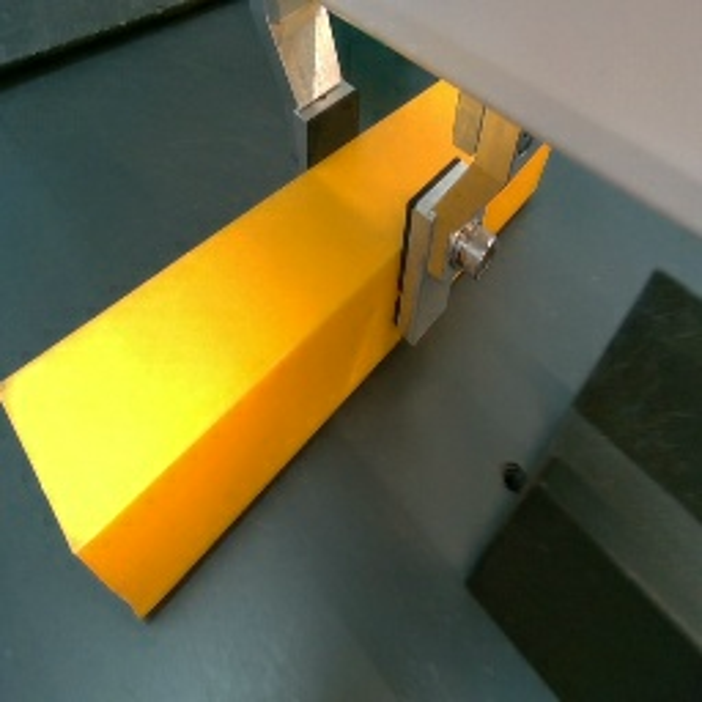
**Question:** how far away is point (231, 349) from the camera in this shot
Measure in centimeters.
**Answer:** Roughly 9.6 centimeters.

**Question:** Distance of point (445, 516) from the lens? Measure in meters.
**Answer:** Roughly 0.126 meters from the viewpoint.

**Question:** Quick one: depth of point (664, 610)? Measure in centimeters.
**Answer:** 6.9 centimeters.

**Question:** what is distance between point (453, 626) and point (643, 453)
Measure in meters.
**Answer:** Best guess: 0.070 meters.

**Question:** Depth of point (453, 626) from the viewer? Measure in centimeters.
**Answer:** The depth is 11.2 centimeters.

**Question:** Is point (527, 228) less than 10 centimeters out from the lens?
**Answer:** no

